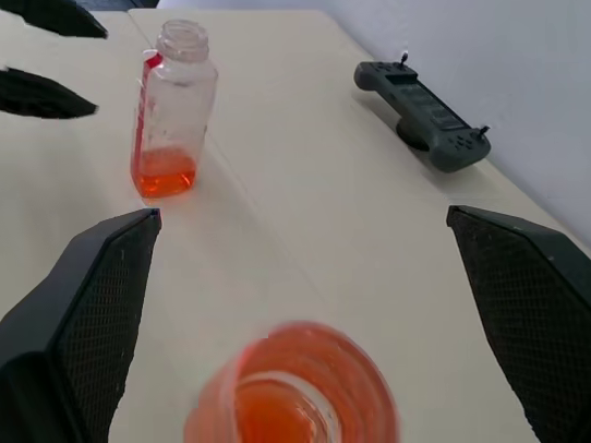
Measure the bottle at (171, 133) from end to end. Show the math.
Real size ≈ 15.7 cm
Edge pixels: (164, 196), (185, 21)
Apparent size = sqrt((185 - 164)^2 + (196 - 21)^2) = 176 px
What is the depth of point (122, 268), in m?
0.079
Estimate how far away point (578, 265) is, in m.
0.069
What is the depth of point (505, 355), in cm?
8.0
